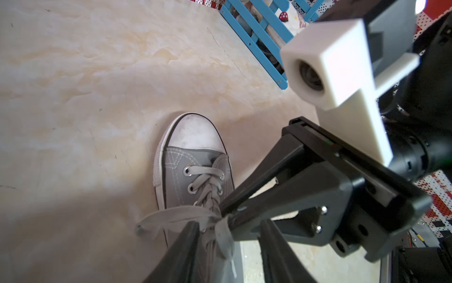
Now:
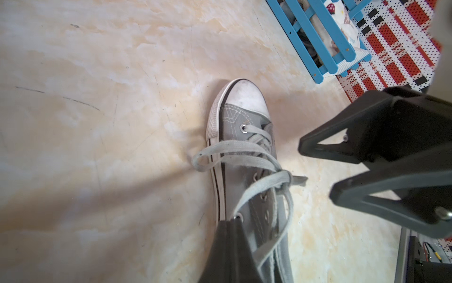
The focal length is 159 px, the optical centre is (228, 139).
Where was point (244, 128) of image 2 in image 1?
[187, 171]
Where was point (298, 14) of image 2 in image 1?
[254, 25]
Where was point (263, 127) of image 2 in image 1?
[212, 162]
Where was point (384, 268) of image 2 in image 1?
[368, 266]
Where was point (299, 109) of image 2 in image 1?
[264, 122]
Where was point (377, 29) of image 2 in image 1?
hidden
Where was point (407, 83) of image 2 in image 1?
hidden
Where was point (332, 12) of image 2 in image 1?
[286, 19]
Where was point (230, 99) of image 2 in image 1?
[172, 141]
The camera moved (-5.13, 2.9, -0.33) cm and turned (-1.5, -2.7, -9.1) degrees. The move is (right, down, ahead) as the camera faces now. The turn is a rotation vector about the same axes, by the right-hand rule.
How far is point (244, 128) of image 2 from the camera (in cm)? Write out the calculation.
Same point in image 1: (187, 171)
Lens distortion: small
Corrected for the turn = (187, 171) rotated by (1.5, 2.7, 9.1) degrees = (191, 160)
Parallax in x = 191 − 244 = -53 px
Pixels from centre = 191 − 228 = -37 px
Depth = (focal length × move right − pixels from centre × move ahead) / parallax = (159 × (-5.13) − (-37) × (-0.33)) / (-53) = (-815.67 − 12.21) / (-53) = -827.88 / (-53) = 15.6 cm
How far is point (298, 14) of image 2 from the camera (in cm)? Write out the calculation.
Same point in image 1: (254, 25)
Lens distortion: small, but non-square pixels can throw off triangulation
Depth ≈ 42.4 cm
